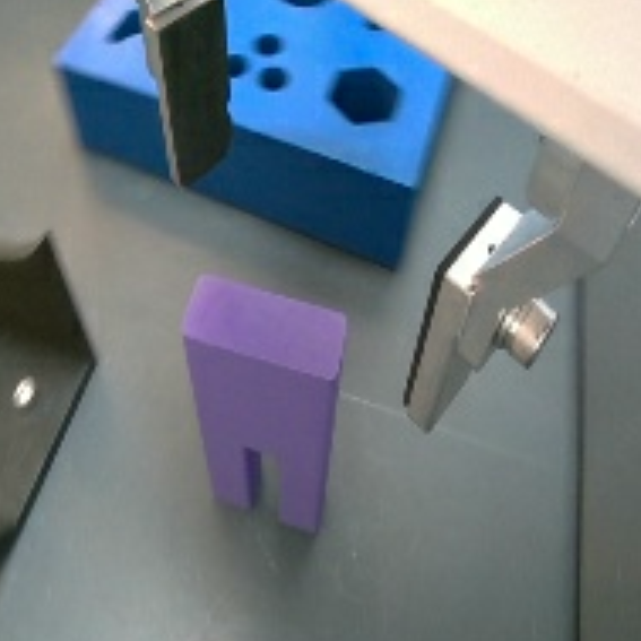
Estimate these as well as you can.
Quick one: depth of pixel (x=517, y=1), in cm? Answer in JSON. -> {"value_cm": 7.2}
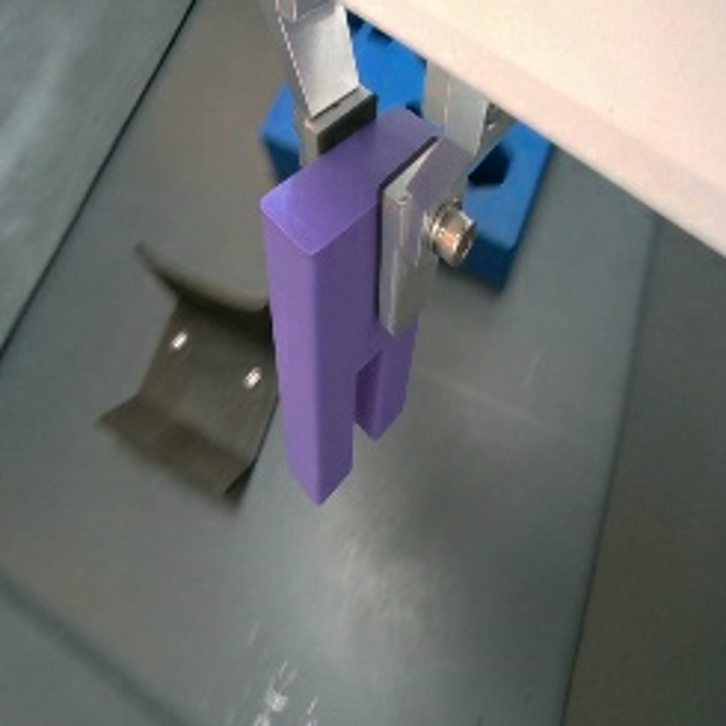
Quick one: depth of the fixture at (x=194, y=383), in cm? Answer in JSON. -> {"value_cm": 38.6}
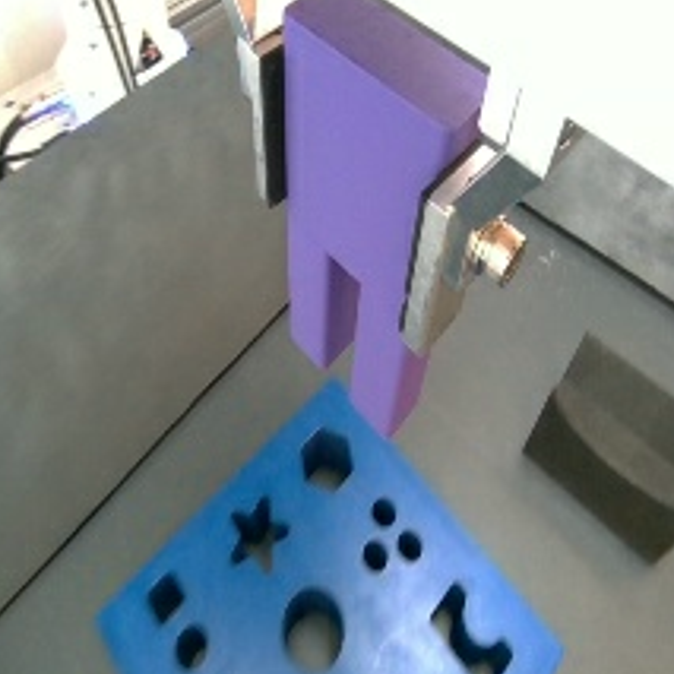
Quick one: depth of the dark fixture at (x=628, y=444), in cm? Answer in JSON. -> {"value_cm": 45.6}
